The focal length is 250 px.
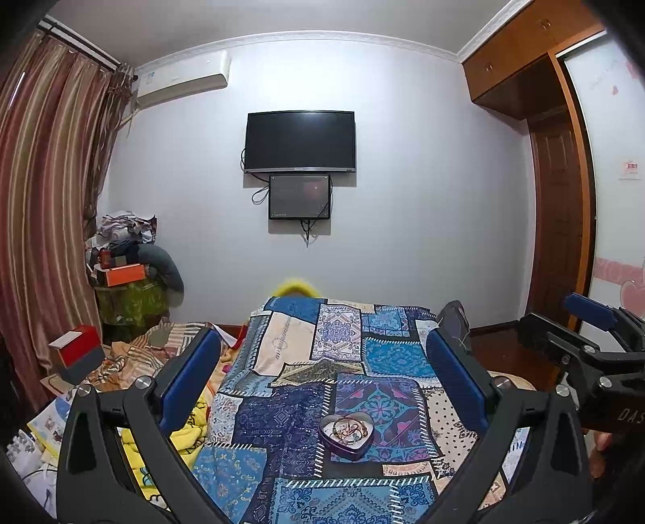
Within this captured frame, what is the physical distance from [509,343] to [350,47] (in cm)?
274.8

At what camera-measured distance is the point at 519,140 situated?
155.7cm

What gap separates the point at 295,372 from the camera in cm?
64.2

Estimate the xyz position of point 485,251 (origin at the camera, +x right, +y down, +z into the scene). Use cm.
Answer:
(130.1, -6.4, 168.6)

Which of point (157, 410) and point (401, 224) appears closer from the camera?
point (157, 410)

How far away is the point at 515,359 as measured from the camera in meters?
1.344

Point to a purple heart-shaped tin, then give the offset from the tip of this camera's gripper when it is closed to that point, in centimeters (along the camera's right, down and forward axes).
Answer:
(347,434), offset (4.1, 26.4, 21.4)

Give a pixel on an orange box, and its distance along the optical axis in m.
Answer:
[123, 274], 1.135 m

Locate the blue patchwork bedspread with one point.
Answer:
(315,363)

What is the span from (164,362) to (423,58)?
104.22 inches

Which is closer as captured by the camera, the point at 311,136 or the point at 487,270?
the point at 311,136

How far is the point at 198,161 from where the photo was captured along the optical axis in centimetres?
151.1

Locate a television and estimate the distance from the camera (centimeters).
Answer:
[300, 141], 145.6 centimeters

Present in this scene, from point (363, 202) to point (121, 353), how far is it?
1.603 m

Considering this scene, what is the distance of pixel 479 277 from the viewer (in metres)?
1.719

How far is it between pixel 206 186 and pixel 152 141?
27.68 inches

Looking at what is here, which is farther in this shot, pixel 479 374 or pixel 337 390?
pixel 337 390

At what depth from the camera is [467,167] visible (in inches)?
62.25

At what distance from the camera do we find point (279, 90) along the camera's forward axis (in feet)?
4.774

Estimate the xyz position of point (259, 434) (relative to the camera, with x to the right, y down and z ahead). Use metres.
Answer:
(-0.122, 0.333, 0.375)

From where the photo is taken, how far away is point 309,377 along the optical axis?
57.6 centimetres
